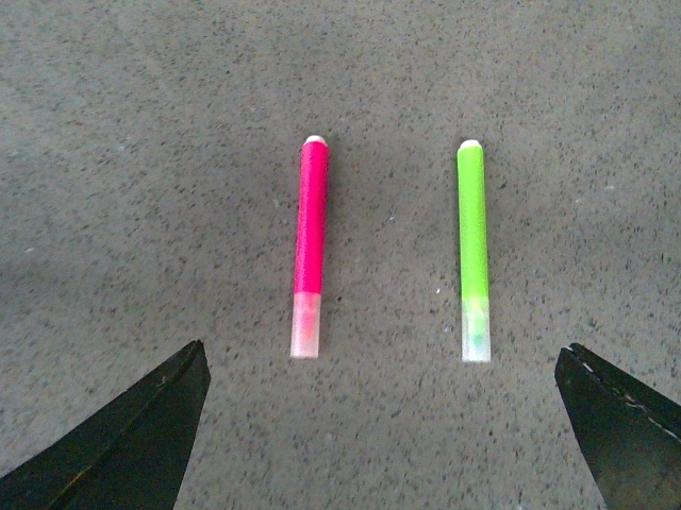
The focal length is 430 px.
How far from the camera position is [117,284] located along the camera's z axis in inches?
9.64

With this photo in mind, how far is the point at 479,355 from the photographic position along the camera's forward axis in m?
0.229

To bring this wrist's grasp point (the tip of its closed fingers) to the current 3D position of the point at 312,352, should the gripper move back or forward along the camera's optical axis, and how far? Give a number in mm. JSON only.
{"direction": "forward", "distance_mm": 125}

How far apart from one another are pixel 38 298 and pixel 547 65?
348 mm

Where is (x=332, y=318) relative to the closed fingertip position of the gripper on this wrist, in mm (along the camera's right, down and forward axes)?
(-13, 10, 139)

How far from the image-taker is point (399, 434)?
22.6 cm

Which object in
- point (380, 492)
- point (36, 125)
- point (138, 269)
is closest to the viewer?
point (380, 492)

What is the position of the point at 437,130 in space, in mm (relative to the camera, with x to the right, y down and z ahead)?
(61, -82, 266)

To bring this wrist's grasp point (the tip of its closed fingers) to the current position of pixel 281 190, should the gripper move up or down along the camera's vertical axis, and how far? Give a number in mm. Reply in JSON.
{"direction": "up", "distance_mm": 65}

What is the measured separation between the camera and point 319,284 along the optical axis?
0.234 metres

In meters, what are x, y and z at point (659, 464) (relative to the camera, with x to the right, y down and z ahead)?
(0.054, 0.035, 0.071)

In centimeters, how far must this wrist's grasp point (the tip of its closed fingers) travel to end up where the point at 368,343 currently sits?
13.8

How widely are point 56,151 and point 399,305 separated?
0.764 feet

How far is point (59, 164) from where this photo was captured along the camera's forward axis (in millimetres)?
262

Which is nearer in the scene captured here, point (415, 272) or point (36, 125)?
point (415, 272)

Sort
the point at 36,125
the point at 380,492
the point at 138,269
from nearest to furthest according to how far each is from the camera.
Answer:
the point at 380,492
the point at 138,269
the point at 36,125

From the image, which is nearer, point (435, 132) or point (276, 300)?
point (276, 300)

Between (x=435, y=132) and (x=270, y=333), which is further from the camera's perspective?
(x=435, y=132)

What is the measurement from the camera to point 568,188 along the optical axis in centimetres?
25.6

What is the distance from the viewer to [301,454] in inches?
8.82

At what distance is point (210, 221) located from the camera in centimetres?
25.3

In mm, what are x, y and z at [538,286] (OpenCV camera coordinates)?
(114, 15, 242)

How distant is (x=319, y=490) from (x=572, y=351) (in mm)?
173

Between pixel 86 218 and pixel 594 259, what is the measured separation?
0.993 ft

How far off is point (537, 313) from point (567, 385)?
155 mm

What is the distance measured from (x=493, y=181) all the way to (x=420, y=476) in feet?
0.570

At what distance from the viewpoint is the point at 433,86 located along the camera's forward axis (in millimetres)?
274
